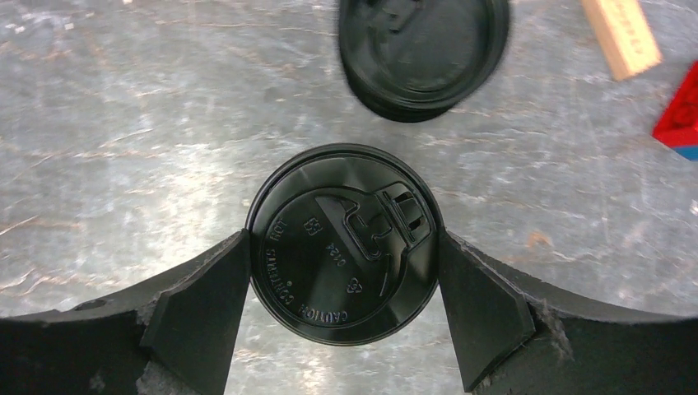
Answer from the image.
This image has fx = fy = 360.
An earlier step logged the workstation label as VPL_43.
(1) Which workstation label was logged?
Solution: The logged workstation label was VPL_43.
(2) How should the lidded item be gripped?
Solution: Gently, from both sides, kept upright
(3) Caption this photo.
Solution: Robot gripper closing around a black-lidded item on a grey surface.
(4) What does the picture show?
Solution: A black gripper is around a round black plastic lid, with another black lid, a pale wooden block and a red and blue object on a mottled grey surface.
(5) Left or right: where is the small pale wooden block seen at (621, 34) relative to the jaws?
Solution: right
